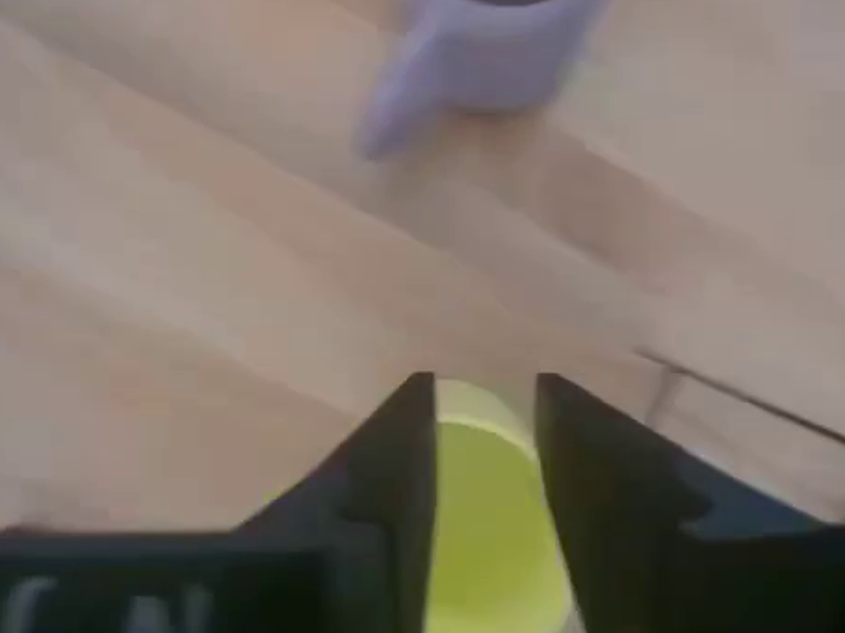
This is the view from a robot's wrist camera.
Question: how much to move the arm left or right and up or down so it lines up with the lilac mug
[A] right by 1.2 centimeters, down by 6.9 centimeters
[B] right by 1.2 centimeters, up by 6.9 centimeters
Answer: B

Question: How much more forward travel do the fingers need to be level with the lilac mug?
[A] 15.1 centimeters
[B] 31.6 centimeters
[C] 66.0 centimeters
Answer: A

